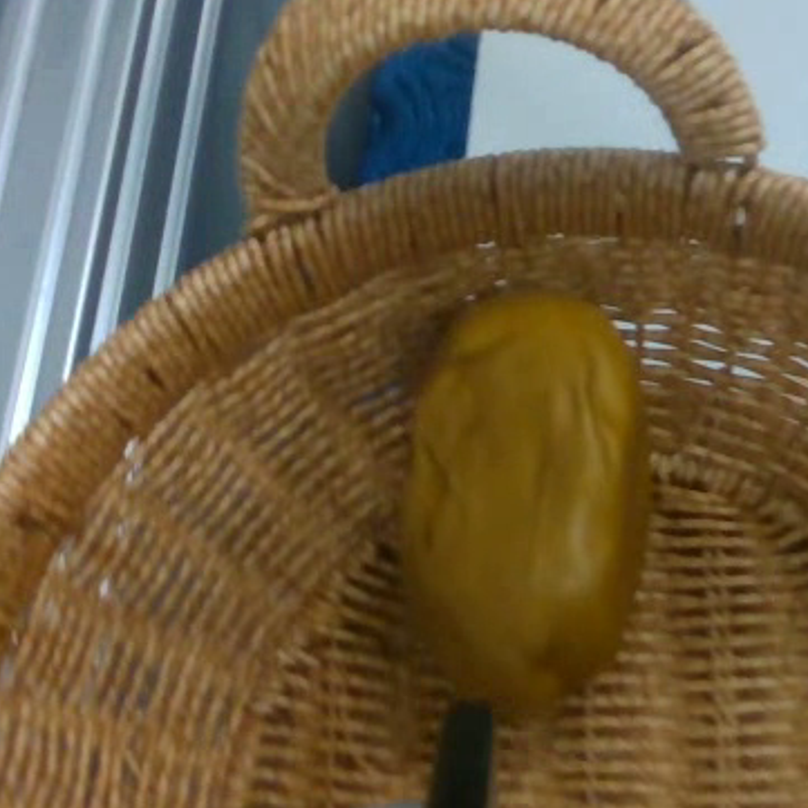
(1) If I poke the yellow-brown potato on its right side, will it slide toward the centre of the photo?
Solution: yes
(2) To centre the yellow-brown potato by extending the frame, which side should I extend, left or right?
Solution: right
